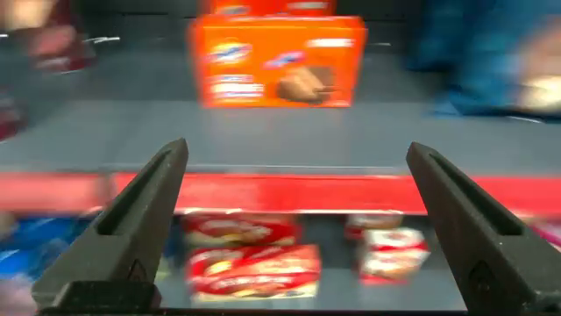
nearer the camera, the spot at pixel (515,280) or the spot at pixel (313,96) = the spot at pixel (515,280)
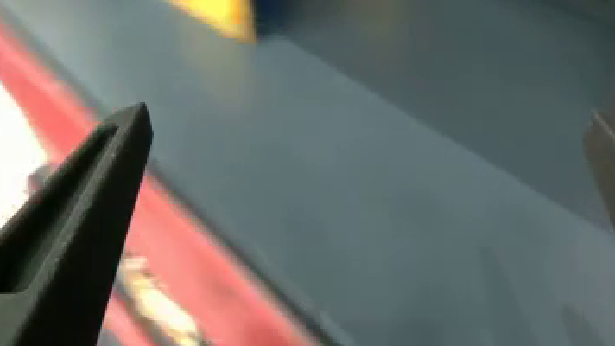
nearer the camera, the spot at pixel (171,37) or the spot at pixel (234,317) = the spot at pixel (234,317)
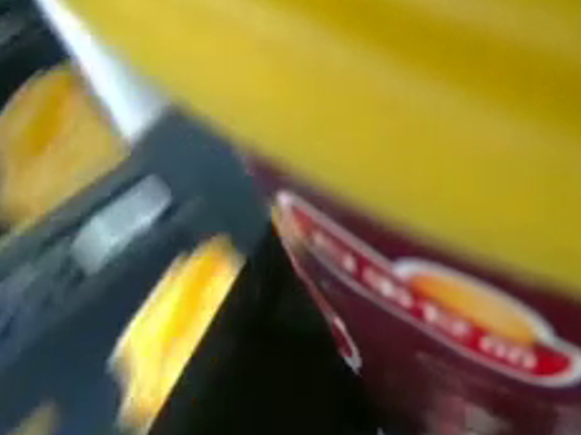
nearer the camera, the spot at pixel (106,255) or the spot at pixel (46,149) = the spot at pixel (106,255)
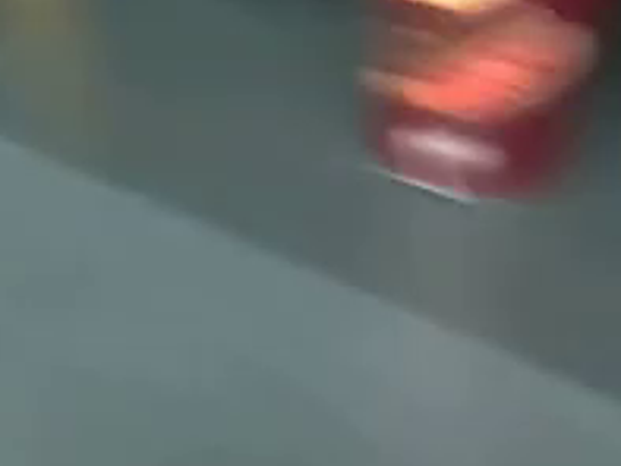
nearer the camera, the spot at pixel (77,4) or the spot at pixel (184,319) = the spot at pixel (184,319)
